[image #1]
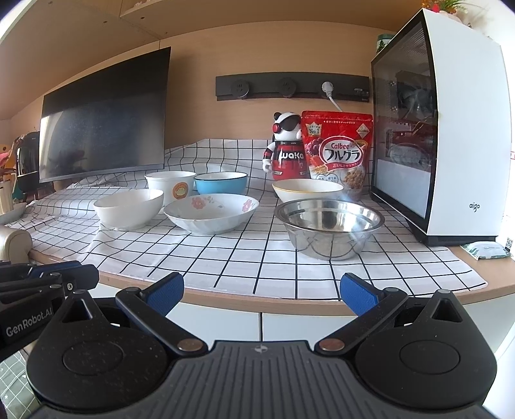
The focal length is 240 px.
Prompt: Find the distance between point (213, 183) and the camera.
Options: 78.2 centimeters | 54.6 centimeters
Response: 54.6 centimeters

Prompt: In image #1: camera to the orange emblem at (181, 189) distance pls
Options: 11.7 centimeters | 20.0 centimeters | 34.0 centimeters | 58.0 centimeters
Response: 58.0 centimeters

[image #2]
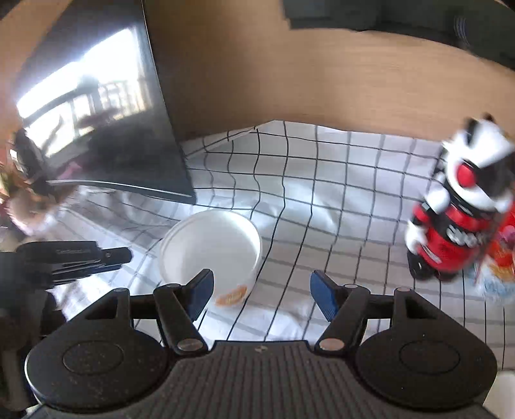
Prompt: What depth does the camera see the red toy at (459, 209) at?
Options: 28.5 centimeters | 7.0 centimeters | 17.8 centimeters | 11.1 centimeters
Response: 17.8 centimeters

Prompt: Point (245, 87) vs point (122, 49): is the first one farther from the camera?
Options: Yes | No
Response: Yes

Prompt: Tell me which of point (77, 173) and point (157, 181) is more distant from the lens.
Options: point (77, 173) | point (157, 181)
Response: point (77, 173)

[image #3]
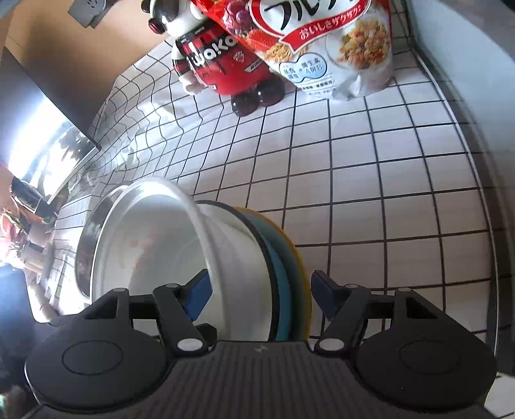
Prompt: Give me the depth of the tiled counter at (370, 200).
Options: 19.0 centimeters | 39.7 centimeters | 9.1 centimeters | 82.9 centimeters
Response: 19.0 centimeters

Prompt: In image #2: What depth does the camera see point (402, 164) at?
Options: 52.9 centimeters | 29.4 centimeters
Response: 29.4 centimeters

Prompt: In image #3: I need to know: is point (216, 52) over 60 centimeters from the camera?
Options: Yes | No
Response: No

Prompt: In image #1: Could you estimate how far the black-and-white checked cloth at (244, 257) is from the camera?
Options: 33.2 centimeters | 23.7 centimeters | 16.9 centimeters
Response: 33.2 centimeters

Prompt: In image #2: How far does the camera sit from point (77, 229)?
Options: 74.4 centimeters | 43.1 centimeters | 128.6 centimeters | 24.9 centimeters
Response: 43.1 centimeters

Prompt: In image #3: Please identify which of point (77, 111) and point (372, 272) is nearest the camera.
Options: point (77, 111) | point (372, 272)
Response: point (372, 272)

